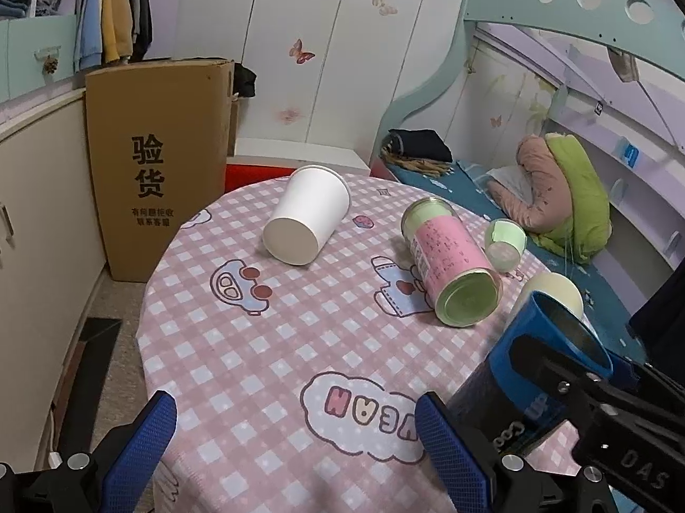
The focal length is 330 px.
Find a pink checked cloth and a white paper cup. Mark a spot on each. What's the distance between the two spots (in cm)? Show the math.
Pink checked cloth: pixel (296, 476), depth ≈ 16.5 cm
White paper cup: pixel (314, 204), depth ≈ 27.8 cm
Offset in the image plane ≈ 18.6 cm
Depth offset = 27.8 - 16.5 = 11.3 cm
Total distance = sqrt(offset in the image plane^2 + depth offset^2) = sqrt(18.6^2 + 11.3^2) = 21.8 cm
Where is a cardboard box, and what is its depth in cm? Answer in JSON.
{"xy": [158, 119], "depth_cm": 76.9}
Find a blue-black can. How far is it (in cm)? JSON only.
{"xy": [516, 416], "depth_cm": 11.5}
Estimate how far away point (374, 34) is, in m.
1.14
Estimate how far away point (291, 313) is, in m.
0.25
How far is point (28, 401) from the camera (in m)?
0.59
